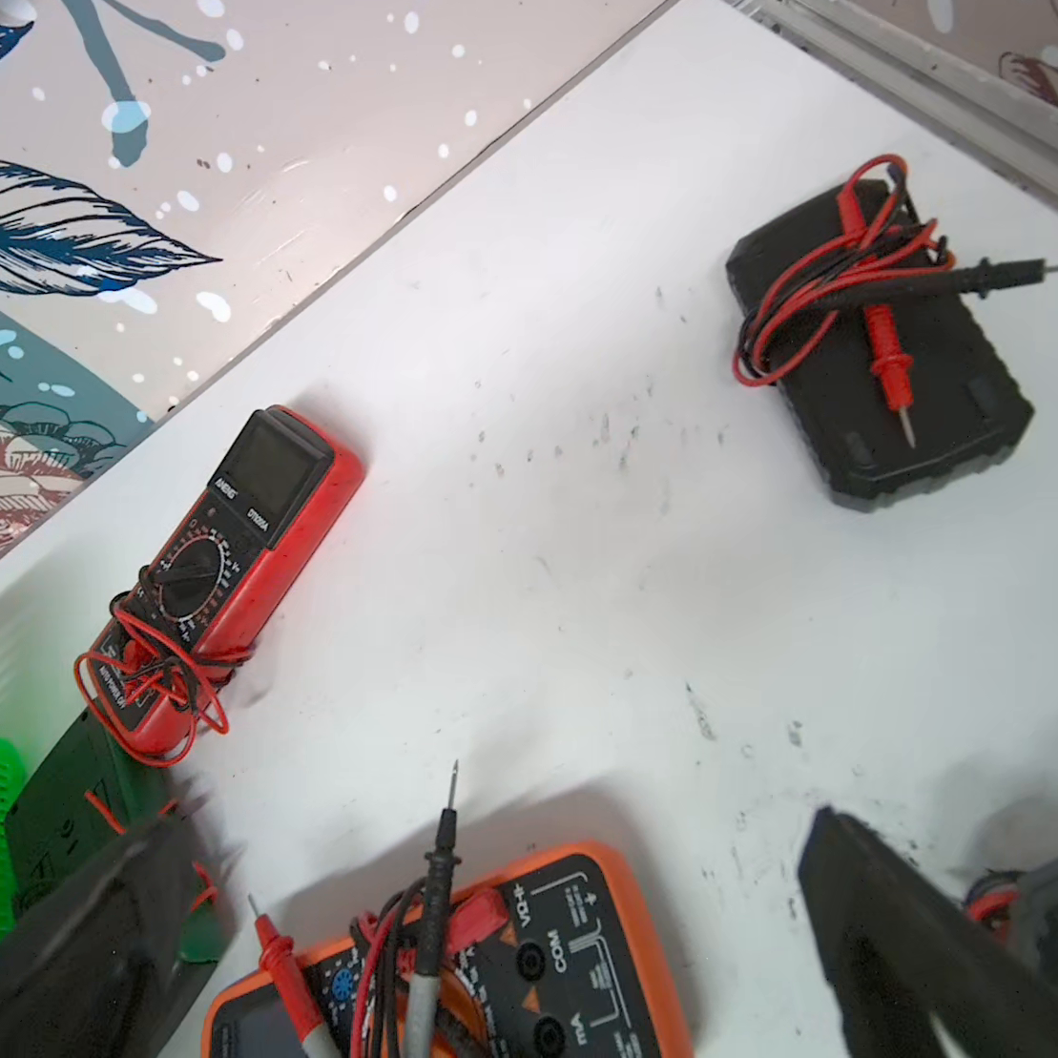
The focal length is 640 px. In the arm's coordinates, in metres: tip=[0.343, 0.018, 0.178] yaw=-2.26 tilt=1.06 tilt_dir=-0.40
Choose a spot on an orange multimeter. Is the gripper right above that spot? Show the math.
Orange multimeter: pixel (566, 980)
Spot straight below the gripper: (711, 865)
Gap right in the picture ≈ -0.044 m
Gap up in the picture ≈ -0.031 m
Picture right, in the arm's axes = (cos(yaw), sin(yaw)) = (cos(-2.26), sin(-2.26)) = (-0.636, -0.772)
Picture up, in the arm's axes = (-sin(yaw), cos(yaw)) = (0.772, -0.636)
Move = gap right · picture right + gap up · picture up = -0.044 · (-0.636, -0.772) + (-0.031) · (0.772, -0.636) = (0.004, 0.054) m
Target = tip + move = (0.343, 0.018) + (0.004, 0.054) = (0.347, 0.072) m
Length of the move = √(0.004² + 0.054²) = 0.054 m
Lined up (within 0.02 m)? 0.054 ≥ 0.02, so no
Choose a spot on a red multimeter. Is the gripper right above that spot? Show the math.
Red multimeter: pixel (197, 607)
Spot straight below the gripper: (711, 865)
Gap right in the picture ≈ -0.252 m
Gap up in the picture ≈ 0.115 m
Picture right, in the arm's axes = (cos(yaw), sin(yaw)) = (cos(-2.26), sin(-2.26)) = (-0.636, -0.772)
Picture up, in the arm's axes = (-sin(yaw), cos(yaw)) = (0.772, -0.636)
Move = gap right · picture right + gap up · picture up = -0.252 · (-0.636, -0.772) + 0.115 · (0.772, -0.636) = (0.249, 0.121) m
Target = tip + move = (0.343, 0.018) + (0.249, 0.121) = (0.592, 0.139) m
Length of the move = √(0.249² + 0.121²) = 0.277 m
Lined up (within 0.02 m)? 0.277 ≥ 0.02, so no
